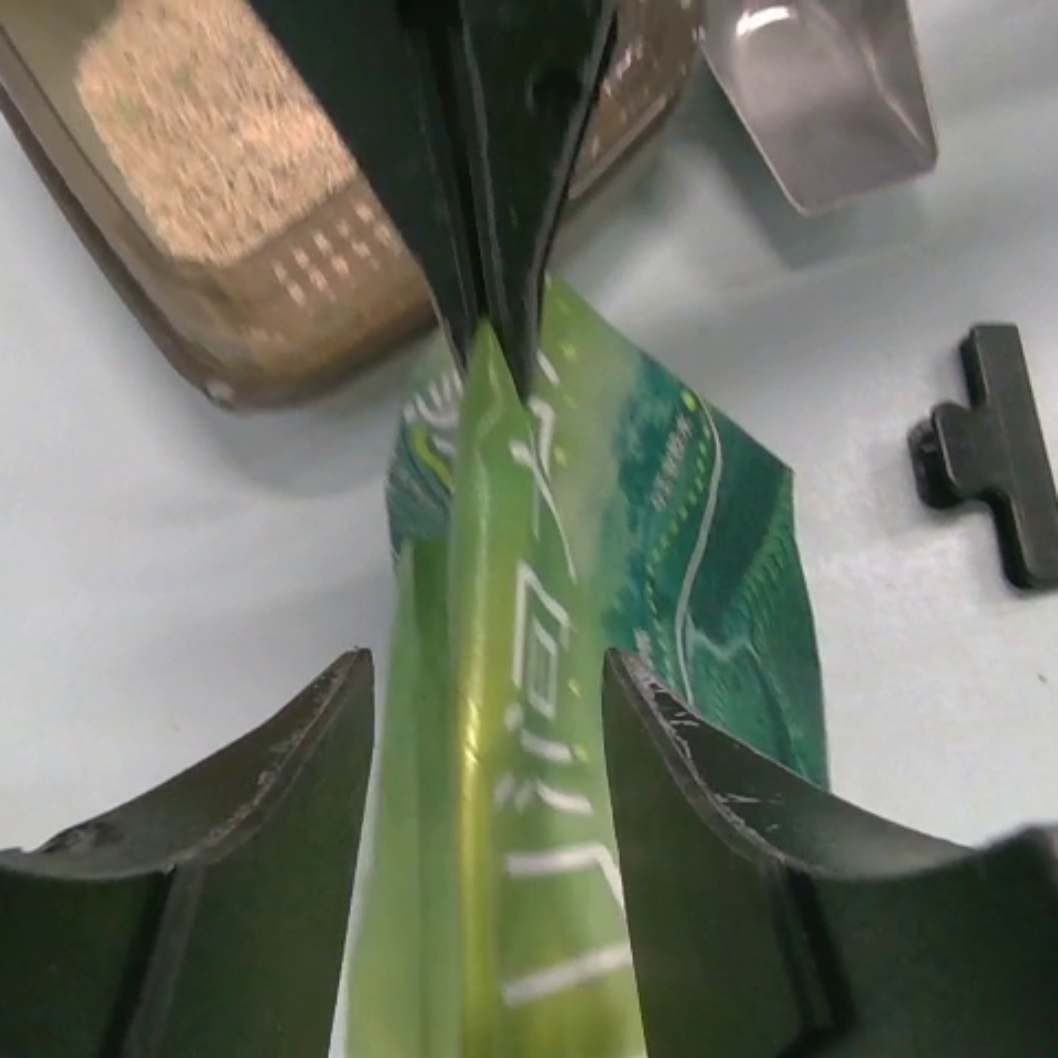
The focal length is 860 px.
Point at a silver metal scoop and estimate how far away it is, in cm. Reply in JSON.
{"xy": [821, 76], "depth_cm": 37.0}
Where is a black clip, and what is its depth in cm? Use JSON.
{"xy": [981, 452], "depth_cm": 30.9}
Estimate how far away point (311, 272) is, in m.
0.335
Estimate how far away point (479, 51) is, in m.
0.119
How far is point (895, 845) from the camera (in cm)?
6.6
